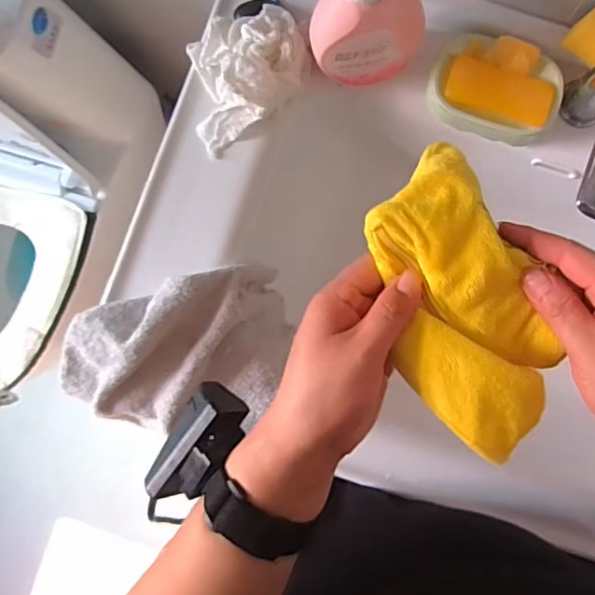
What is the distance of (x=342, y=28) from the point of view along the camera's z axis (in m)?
0.416

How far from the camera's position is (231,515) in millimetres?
310

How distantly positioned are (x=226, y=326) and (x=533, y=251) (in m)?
0.323

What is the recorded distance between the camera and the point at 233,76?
48.0cm

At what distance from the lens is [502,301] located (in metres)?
0.301

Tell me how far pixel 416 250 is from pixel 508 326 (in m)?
0.074

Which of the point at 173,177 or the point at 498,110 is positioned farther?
the point at 173,177

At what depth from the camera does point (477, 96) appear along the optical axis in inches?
19.39

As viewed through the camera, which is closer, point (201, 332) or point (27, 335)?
point (201, 332)

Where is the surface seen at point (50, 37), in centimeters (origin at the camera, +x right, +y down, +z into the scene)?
(-33.9, -36.5, 74.6)

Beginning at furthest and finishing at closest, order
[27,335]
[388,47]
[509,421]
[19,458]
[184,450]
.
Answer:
[19,458]
[27,335]
[388,47]
[184,450]
[509,421]

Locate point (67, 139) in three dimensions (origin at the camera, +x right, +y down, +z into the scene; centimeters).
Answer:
(-39.7, -28.3, 95.6)

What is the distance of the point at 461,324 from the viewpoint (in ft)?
0.987

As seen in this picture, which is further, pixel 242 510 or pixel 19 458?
pixel 19 458

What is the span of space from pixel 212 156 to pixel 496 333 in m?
0.372

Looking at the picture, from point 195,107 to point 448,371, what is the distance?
0.408m

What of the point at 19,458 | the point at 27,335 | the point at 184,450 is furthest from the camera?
the point at 19,458

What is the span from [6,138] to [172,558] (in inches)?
35.14

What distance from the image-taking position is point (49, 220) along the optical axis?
110.4 centimetres

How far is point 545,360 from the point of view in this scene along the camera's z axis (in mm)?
301

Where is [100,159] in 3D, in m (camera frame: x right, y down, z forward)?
(-0.366, -0.267, 1.025)

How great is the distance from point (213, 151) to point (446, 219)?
0.338m

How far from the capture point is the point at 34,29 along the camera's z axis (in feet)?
2.312
